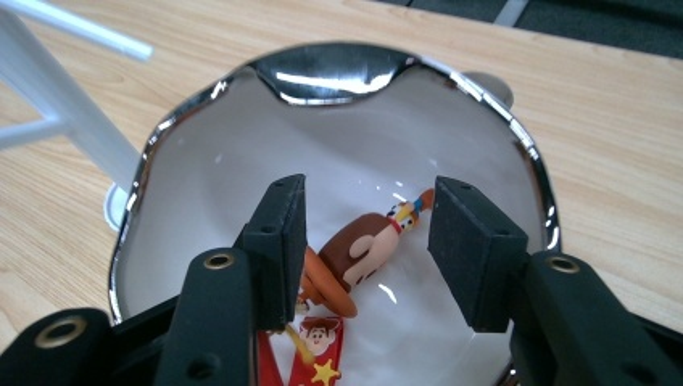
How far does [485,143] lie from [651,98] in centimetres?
20.4

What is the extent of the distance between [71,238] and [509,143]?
0.25m

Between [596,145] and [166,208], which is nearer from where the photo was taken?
[166,208]

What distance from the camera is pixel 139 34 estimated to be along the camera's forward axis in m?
0.33

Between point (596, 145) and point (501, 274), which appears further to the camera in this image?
point (596, 145)

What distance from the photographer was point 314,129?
0.523 ft

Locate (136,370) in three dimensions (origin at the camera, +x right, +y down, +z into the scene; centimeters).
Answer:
(-3.5, 3.1, 6.0)

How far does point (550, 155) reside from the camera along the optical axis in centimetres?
21.5

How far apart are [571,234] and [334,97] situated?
16.3 centimetres

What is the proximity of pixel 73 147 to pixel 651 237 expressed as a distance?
0.38m

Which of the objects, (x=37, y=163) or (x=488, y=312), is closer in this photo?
(x=488, y=312)

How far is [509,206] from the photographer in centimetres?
10.5

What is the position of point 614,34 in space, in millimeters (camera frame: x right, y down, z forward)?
(949, -549, 1205)

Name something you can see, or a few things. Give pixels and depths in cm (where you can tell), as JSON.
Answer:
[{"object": "yellow star", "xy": [322, 370]}, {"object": "white bowl", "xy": [200, 184], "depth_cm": 13.5}, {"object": "toy", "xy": [366, 248]}]

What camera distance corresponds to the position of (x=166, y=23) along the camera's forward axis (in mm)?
337

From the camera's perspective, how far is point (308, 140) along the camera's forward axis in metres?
0.16

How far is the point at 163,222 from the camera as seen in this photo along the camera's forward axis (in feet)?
0.40

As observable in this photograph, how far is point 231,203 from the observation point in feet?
0.49
